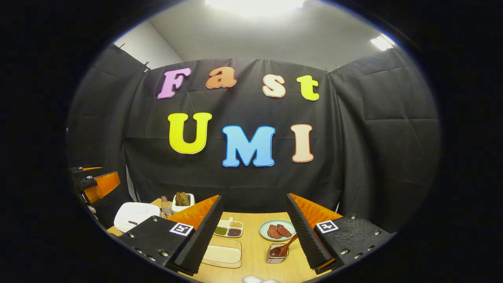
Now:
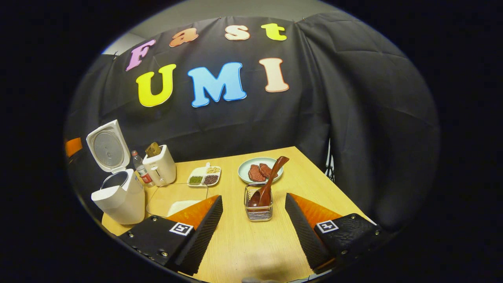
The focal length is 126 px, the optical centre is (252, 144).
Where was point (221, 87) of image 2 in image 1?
[253, 151]
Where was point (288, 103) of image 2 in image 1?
[310, 173]
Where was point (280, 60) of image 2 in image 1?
[310, 127]
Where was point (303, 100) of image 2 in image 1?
[323, 168]
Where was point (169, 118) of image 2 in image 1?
[198, 169]
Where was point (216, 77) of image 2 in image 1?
[249, 140]
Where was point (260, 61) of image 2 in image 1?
[292, 127]
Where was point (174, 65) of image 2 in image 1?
[210, 115]
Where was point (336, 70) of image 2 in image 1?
[358, 140]
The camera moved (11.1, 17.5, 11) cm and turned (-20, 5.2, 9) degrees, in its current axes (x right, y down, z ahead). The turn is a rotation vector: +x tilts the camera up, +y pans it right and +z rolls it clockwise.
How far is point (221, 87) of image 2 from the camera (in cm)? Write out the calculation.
Same point in image 1: (253, 151)
Lens distortion: too large to triangulate
Depth by eye ≈ 70.5 cm
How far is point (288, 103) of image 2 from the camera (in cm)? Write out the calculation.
Same point in image 1: (310, 173)
Lens distortion: too large to triangulate
Depth by eye ≈ 78.6 cm
